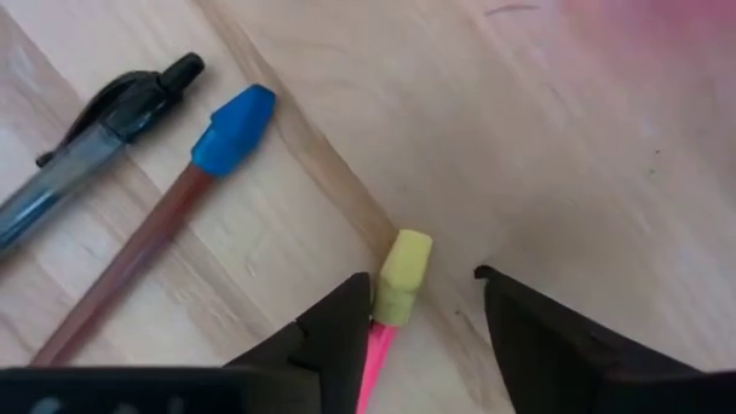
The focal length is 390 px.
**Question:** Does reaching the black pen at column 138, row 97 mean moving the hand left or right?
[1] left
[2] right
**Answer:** 1

